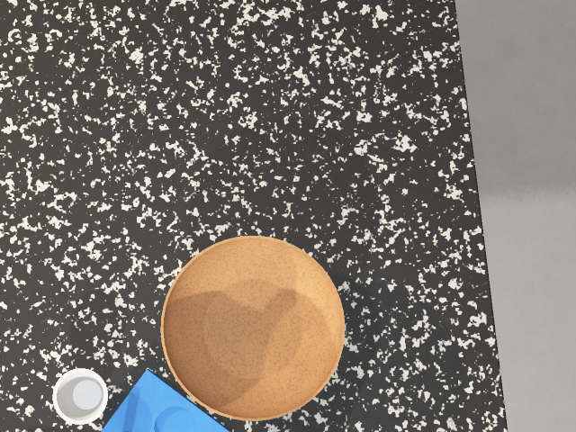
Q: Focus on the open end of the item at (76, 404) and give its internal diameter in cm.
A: 4.7 cm
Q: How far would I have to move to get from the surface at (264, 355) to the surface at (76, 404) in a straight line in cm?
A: 19.7 cm
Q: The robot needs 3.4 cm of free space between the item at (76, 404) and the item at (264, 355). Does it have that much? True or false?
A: true
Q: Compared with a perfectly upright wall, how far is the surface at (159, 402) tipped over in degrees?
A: 90 degrees
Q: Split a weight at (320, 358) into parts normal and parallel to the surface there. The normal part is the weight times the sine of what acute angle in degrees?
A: 39 degrees
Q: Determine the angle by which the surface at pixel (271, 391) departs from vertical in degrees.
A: 47 degrees
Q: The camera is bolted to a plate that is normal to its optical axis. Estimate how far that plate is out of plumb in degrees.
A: 81 degrees
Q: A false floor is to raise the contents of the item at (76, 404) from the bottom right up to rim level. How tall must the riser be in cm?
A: 3.7 cm
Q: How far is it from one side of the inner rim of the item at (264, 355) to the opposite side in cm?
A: 17.4 cm
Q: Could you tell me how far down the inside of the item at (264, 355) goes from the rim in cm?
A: 5.2 cm
